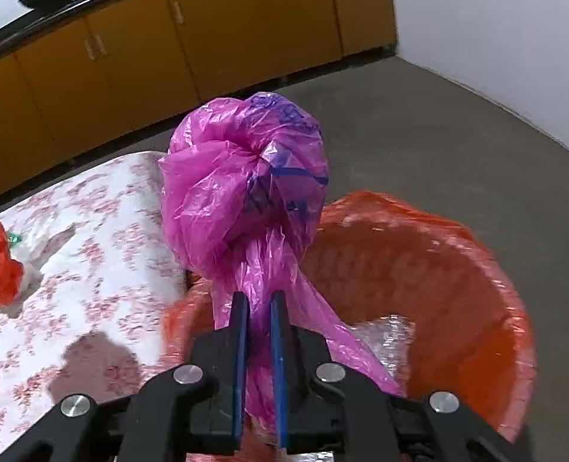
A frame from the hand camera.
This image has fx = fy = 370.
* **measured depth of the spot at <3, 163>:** 145.5 cm
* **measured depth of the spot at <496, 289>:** 25.6 cm
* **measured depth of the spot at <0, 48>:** 112.7 cm
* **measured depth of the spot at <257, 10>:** 149.7 cm
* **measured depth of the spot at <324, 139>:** 139.1 cm
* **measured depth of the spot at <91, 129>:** 156.5 cm
